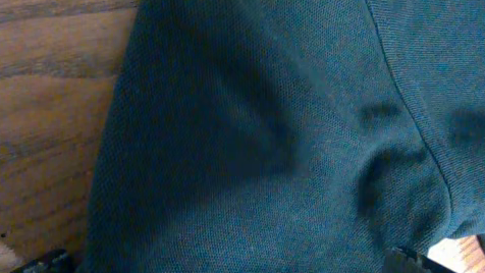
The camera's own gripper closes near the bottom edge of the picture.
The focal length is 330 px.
- I'd like to know the vertical offset, gripper frame, from my fingers' line to the dark fabric located at 330,126. Tell me briefly.
- Target offset 0.9 in up.
- how far left or right do the fingers have to go to be in line with the dark fabric located at 330,126
Tell me briefly.
- Just about 1.6 in right.
- Would moving the gripper 0.9 in in its pointing direction leave it still before the dark fabric located at 330,126? (yes/no)
- yes
